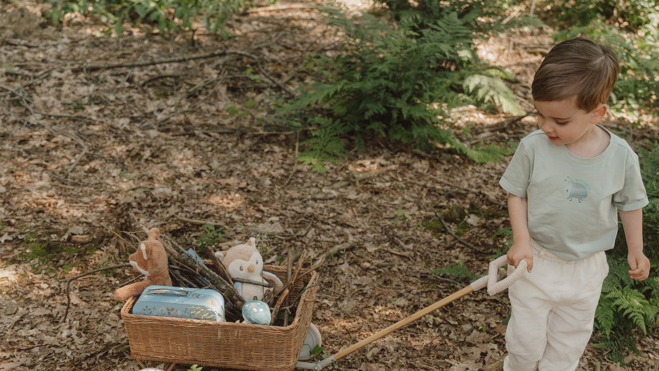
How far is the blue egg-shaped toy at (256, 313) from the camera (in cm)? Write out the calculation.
Opposite edges: (242, 312), (270, 312)
Actual span ≈ 16.0 cm
Span in pixels = 270 − 242 = 28 px
Focal length ≈ 590 px
Distance from the camera = focal length × actual span ÷ span in pixels = 590 × 16.0 ÷ 28 = 337.1 cm
